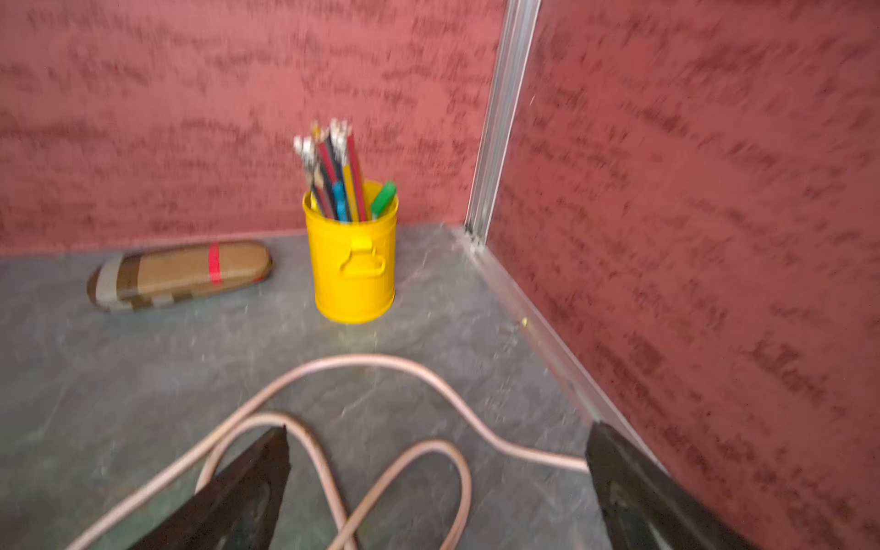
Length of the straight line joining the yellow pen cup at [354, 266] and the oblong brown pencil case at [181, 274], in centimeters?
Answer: Around 18.7 cm.
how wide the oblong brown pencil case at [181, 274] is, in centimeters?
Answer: About 5.7 cm, judging by the image.
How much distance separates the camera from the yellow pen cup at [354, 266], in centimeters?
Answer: I'd estimate 29.6 cm.
